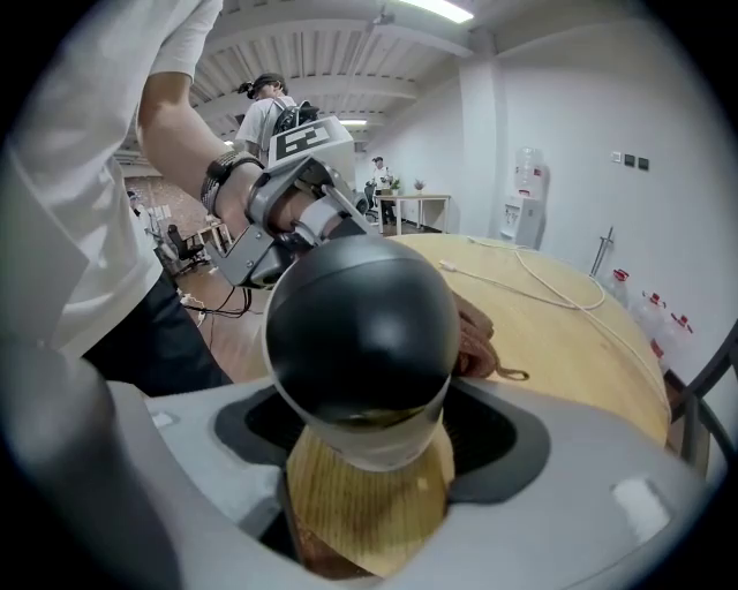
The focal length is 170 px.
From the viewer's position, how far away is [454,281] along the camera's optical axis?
23.4 cm

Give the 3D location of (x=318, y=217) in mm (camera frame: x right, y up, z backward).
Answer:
(-35, 47, -103)

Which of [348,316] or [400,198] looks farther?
[400,198]

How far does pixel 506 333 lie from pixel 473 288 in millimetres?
83

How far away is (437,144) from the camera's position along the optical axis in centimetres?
217.0

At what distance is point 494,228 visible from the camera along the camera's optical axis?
5.376 ft

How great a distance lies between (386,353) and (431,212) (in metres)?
3.447

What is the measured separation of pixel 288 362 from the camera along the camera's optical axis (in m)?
0.062

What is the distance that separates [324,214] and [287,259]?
4.8cm

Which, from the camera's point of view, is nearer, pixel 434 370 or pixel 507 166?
pixel 434 370

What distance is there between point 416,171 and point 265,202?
368.4cm

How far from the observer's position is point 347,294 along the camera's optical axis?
0.204ft

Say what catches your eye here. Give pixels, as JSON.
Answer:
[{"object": "cloth", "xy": [475, 338]}]

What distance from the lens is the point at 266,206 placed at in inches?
3.57

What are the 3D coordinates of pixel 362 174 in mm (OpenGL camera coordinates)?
(-362, 3616, -4826)

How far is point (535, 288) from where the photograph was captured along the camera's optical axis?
202 millimetres

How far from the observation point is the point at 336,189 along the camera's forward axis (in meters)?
0.101

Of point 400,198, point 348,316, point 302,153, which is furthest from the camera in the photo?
point 400,198
